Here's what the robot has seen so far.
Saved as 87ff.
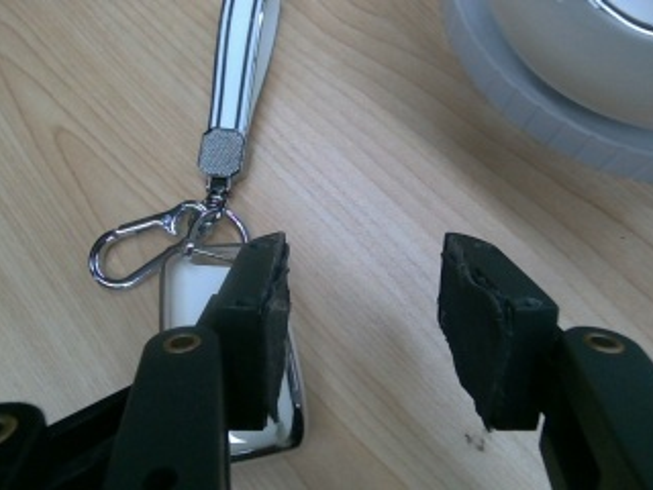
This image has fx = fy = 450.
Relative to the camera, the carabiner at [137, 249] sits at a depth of 15.8 cm.
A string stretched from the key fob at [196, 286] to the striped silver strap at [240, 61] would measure 8.3 cm.
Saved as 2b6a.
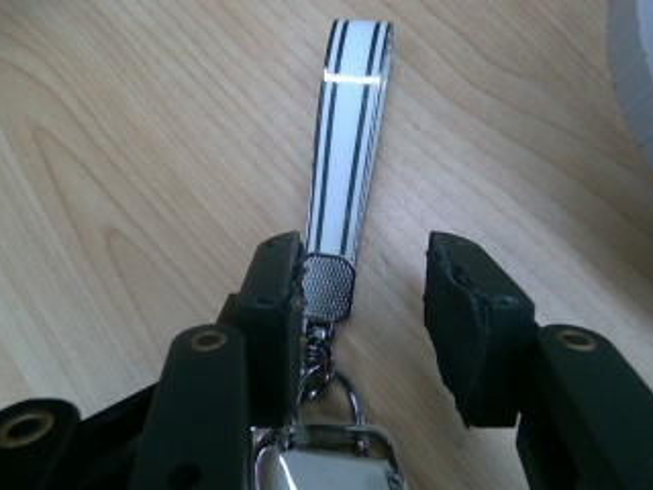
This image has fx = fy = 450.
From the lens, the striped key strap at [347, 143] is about 11.9 cm away.
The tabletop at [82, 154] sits 14.9 cm from the camera.
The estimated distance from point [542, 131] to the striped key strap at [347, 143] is 6.0 cm.
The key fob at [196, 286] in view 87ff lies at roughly 14.1 cm from the camera.
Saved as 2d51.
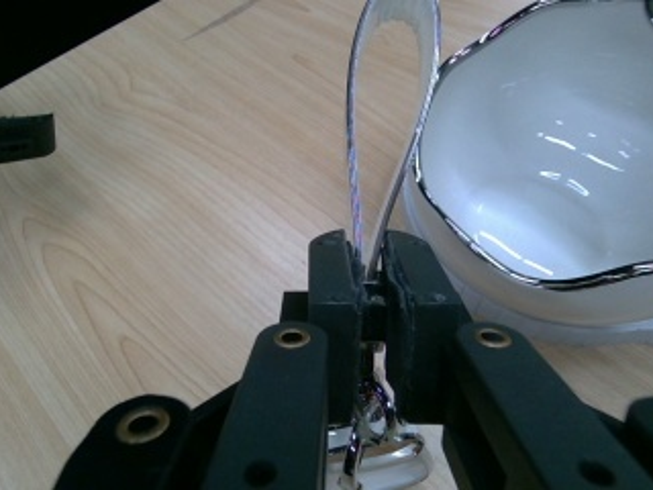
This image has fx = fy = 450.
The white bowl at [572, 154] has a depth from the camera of 21.5 cm.
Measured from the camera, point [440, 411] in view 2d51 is 8.1 cm away.
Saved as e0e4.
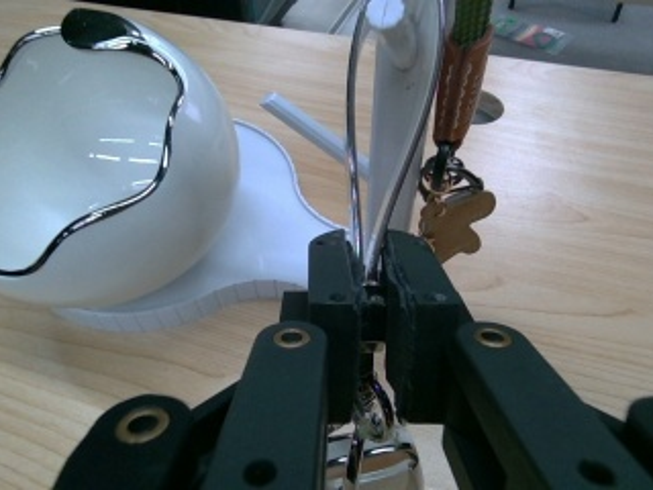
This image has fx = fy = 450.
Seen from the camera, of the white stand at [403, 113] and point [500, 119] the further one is point [500, 119].
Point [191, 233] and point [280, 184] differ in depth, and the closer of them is point [191, 233].
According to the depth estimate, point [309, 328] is 7.4 cm from the camera.
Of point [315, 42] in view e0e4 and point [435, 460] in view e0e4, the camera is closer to point [435, 460] in view e0e4.
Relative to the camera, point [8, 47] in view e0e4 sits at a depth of 42.8 cm.
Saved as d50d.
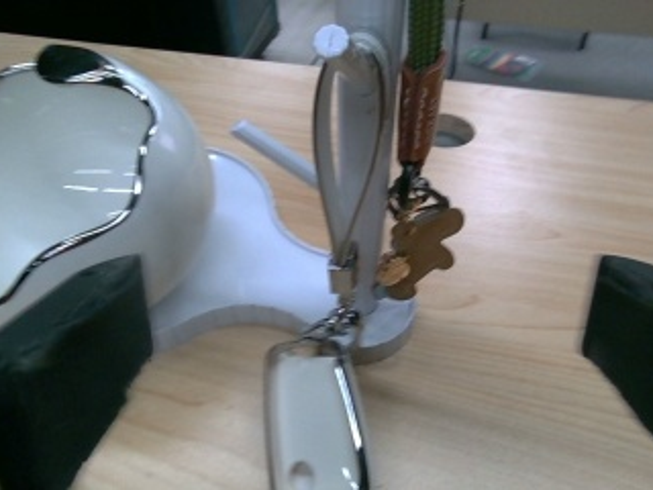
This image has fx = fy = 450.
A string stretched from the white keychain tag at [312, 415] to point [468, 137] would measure 25.6 cm.
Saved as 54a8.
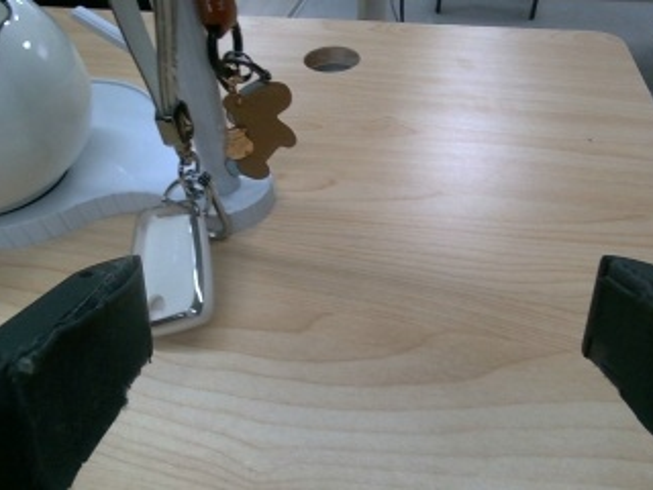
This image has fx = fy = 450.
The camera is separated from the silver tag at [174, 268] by 20.8 cm.
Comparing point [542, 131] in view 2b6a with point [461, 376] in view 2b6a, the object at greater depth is point [542, 131] in view 2b6a.
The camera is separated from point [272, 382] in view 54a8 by 19.1 cm.
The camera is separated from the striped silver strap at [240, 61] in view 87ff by 16.1 cm.
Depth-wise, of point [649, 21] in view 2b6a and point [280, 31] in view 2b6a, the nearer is point [649, 21] in view 2b6a.
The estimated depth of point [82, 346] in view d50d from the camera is 6.6 cm.
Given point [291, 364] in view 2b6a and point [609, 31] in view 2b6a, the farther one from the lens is point [609, 31] in view 2b6a.
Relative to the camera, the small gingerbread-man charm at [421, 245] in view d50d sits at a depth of 19.2 cm.
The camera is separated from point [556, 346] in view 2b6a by 6.7 cm.
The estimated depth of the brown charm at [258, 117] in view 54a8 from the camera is 22.7 cm.
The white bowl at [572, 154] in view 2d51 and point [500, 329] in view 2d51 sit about 17.8 cm from each other.
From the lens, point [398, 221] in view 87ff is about 15.7 cm away.
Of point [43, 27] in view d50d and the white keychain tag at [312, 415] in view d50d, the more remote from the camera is point [43, 27] in view d50d.
